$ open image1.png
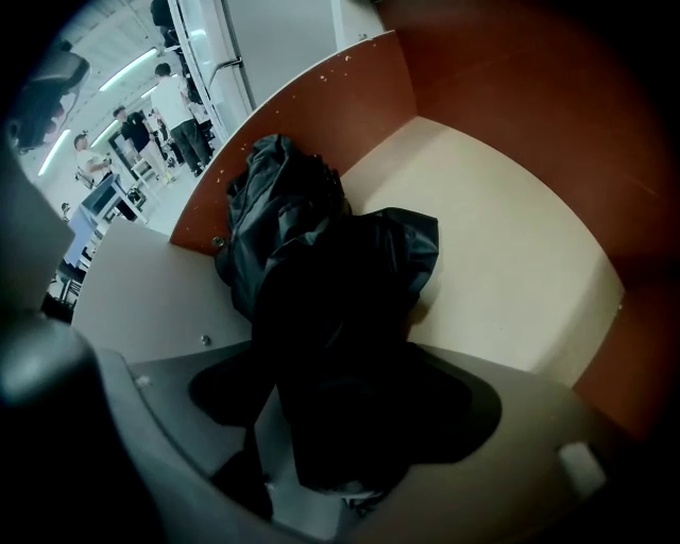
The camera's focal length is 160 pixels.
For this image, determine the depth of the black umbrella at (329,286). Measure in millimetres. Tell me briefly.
About 97 mm from the camera.
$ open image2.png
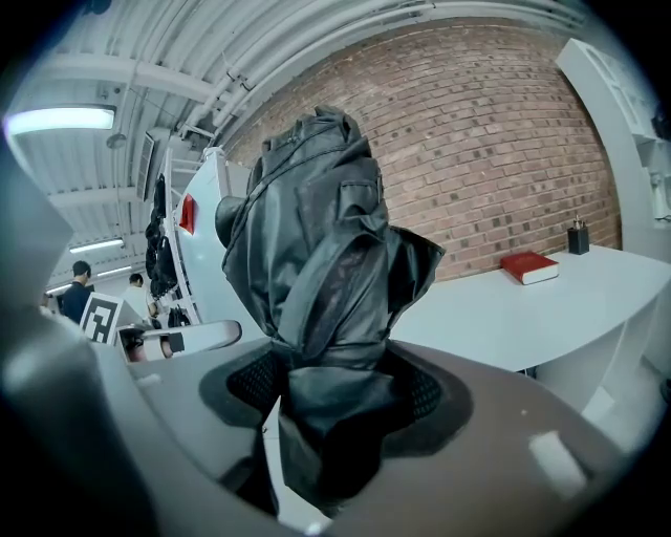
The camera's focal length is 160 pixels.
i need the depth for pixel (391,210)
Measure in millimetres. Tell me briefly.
Pixel (391,210) sits about 805 mm away.
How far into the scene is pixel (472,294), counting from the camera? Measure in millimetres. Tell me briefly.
Approximately 522 mm.
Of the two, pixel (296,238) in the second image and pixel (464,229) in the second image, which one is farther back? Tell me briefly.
Pixel (464,229) in the second image, by depth.
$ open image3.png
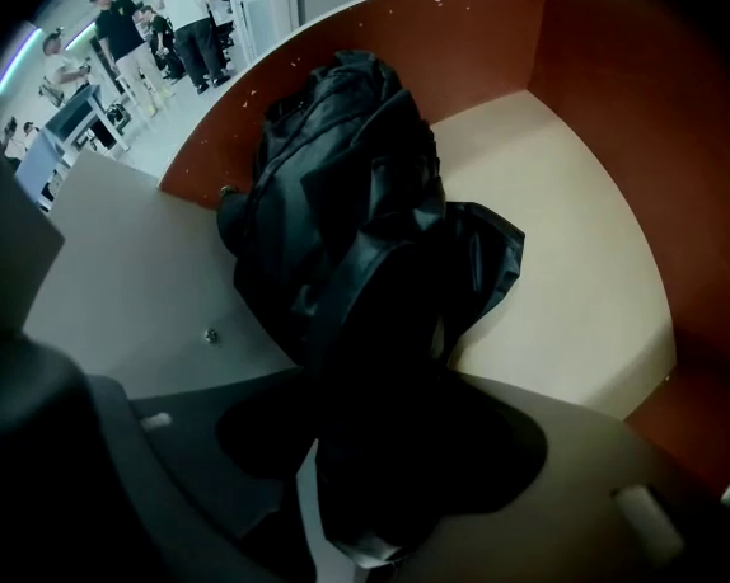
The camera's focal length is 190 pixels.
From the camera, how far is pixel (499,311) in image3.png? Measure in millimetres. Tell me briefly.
Close to 117 mm.
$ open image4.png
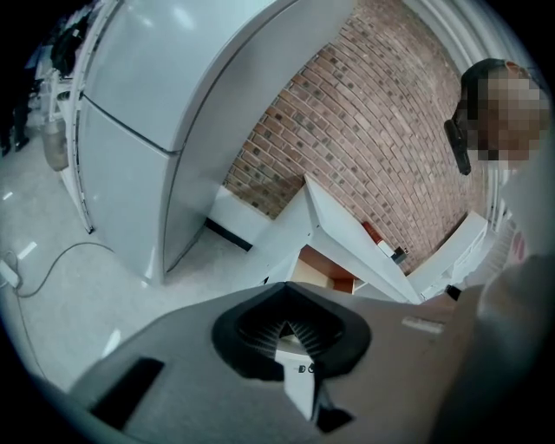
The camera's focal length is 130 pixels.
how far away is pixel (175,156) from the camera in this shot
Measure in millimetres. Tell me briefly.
About 200 mm.
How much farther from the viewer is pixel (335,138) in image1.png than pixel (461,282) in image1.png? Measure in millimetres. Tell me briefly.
It's 30 mm deeper.
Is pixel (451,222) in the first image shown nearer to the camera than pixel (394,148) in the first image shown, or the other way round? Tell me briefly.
pixel (451,222) in the first image shown
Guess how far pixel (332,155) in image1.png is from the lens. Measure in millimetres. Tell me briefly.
Looks like 135 mm.
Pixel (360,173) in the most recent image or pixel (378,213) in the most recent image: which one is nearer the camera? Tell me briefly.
Pixel (360,173) in the most recent image is the nearer one.
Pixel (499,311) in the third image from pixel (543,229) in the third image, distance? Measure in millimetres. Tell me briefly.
About 64 mm.
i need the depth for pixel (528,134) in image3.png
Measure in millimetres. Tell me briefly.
Close to 90 mm.
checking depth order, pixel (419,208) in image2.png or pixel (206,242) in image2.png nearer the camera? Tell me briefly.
Pixel (206,242) in image2.png is nearer.
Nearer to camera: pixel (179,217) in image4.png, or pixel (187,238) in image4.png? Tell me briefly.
pixel (179,217) in image4.png
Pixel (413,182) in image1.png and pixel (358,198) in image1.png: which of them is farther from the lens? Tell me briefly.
My answer is pixel (358,198) in image1.png.
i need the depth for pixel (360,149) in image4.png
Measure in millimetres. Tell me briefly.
I'd estimate 674 mm.
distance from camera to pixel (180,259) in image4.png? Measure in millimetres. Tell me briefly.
Roughly 655 mm.
